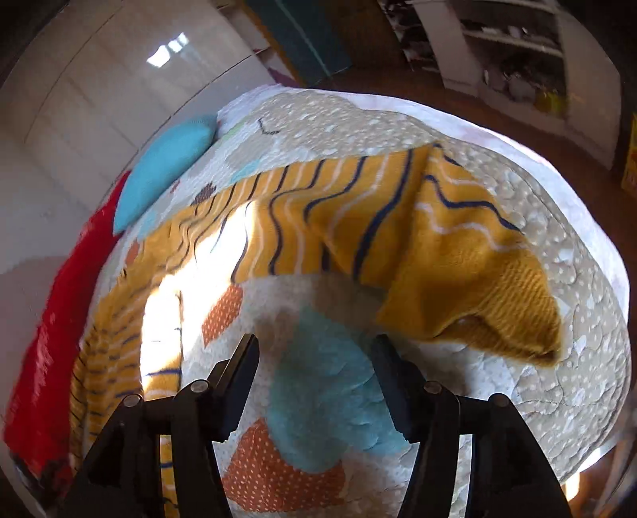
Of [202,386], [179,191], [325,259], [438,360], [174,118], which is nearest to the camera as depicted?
[202,386]

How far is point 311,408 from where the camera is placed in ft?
0.388

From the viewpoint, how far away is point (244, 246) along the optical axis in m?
0.208

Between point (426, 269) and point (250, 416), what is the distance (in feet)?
0.431

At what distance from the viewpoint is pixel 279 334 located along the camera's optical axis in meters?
0.150

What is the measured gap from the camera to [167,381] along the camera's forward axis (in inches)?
6.76

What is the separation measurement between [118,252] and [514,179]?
81.6cm

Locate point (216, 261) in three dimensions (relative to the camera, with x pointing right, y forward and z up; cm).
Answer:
(-9.5, 22.3, 1.3)

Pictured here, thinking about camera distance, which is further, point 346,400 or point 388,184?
point 388,184

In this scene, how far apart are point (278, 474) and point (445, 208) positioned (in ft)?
0.569

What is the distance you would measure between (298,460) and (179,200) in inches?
18.71

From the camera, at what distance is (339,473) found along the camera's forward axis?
93mm

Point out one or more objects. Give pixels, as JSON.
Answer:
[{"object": "bed", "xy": [589, 383]}]

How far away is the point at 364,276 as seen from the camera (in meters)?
0.131

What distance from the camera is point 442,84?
1.201 m

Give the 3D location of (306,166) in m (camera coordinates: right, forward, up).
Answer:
(-0.007, 0.221, 0.104)

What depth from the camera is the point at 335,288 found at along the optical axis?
5.83 inches

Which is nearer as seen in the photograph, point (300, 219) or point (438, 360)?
point (438, 360)
